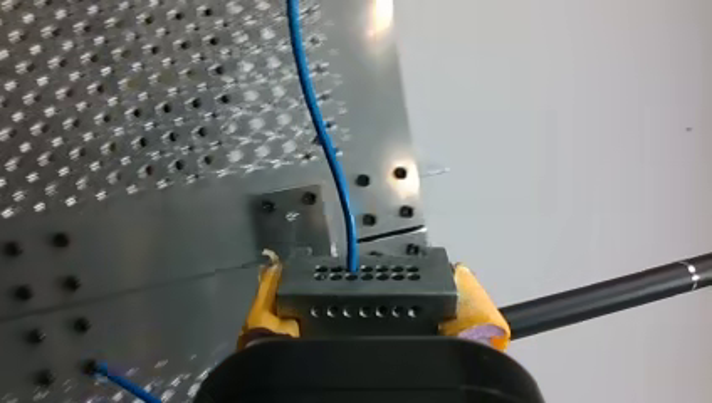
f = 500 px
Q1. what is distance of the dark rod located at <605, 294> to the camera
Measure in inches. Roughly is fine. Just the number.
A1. 18

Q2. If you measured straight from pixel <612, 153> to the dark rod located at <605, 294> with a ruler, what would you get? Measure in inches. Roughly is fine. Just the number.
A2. 5

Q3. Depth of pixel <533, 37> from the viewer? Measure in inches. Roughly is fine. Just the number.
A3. 17

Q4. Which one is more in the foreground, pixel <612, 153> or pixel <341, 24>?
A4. pixel <341, 24>

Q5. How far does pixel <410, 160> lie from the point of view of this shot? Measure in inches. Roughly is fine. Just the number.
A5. 15

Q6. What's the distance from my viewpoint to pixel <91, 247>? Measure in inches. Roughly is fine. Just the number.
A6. 14

